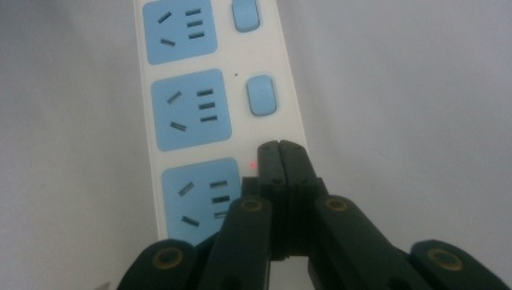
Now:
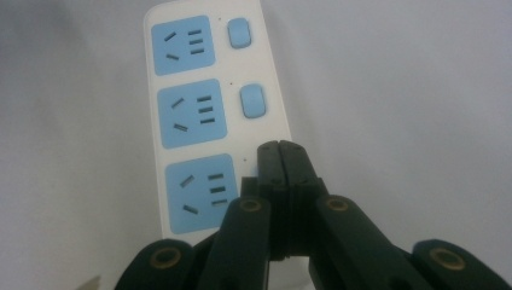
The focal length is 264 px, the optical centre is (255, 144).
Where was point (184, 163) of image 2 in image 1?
[182, 168]
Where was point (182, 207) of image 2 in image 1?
[181, 218]
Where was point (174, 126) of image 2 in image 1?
[171, 124]
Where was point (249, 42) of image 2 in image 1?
[257, 25]
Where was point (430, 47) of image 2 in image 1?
[471, 27]
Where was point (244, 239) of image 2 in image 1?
on the gripper
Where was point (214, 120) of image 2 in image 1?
[216, 118]
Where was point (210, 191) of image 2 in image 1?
[212, 201]
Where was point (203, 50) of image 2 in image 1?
[203, 33]
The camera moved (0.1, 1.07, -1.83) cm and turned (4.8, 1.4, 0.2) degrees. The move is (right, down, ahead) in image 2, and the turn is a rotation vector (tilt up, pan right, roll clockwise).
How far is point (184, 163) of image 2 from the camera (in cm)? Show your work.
Match in image 1: (182, 168)
Lens distortion: small
With the camera's turn undone = (182, 168) rotated by (-4.8, -1.4, -0.2) degrees = (174, 191)
Parallax in y = 191 − 163 = 28 px
Pixels from centre = 191 − 144 = 47 px
Depth = (focal length × move down − pixels from centre × move ahead) ÷ parallax = (264 × 1.07 − 47 × (-1.83)) ÷ 28 = (282.48 − (-86.01)) ÷ 28 = 368.49 ÷ 28 = 13.2 cm
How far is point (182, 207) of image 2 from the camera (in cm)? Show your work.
Match in image 1: (181, 218)
Lens distortion: small
With the camera's turn undone = (181, 218) rotated by (-4.8, -1.4, -0.2) degrees = (172, 243)
Parallax in y = 243 − 207 = 36 px
Pixels from centre = 243 − 144 = 99 px
Depth = (focal length × move down − pixels from centre × move ahead) ÷ parallax = (264 × 1.07 − 99 × (-1.83)) ÷ 36 = (282.48 − (-181.17)) ÷ 36 = 463.65 ÷ 36 = 12.9 cm
